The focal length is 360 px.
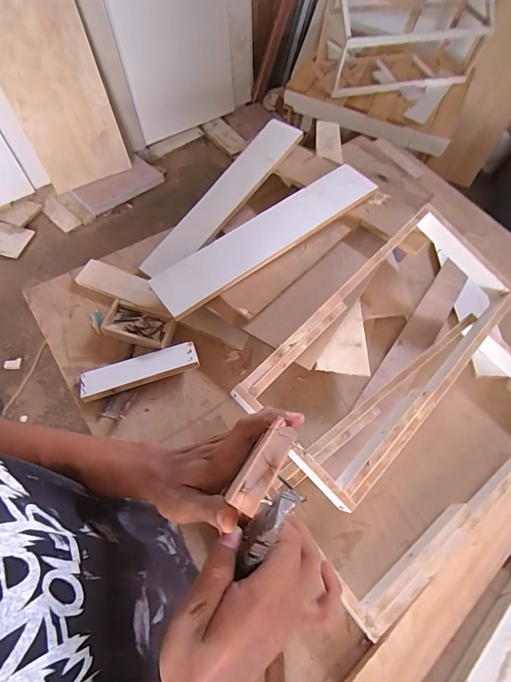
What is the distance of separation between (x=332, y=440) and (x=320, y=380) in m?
0.150

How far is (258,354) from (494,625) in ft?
2.018

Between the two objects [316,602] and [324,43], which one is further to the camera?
[324,43]

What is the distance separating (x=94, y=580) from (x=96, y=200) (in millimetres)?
1805

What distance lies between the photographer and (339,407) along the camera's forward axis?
0.753 metres

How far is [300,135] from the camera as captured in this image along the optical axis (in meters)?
0.938

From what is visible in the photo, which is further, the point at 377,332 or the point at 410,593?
the point at 377,332

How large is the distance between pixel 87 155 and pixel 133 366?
1.334 meters

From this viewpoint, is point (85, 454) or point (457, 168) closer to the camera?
point (85, 454)

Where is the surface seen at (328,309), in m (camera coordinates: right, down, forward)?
(0.138, -0.060, 0.680)

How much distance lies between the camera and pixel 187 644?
23.2 cm

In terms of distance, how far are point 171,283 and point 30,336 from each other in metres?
1.016

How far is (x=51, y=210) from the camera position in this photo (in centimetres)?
171.8

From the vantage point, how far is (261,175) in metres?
0.922

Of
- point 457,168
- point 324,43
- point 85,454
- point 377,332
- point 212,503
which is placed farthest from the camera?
point 457,168

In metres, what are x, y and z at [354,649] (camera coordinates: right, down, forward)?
(0.159, 0.496, 0.567)

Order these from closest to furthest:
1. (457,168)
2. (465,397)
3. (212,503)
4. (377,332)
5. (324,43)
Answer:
1. (212,503)
2. (465,397)
3. (377,332)
4. (324,43)
5. (457,168)

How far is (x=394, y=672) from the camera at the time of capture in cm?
54.3

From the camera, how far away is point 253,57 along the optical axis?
2046mm

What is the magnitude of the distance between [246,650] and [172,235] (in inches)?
32.70

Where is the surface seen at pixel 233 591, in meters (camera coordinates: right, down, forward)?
(-0.015, 0.173, 0.243)

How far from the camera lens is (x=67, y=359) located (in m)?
0.759

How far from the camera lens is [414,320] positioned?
2.737 feet
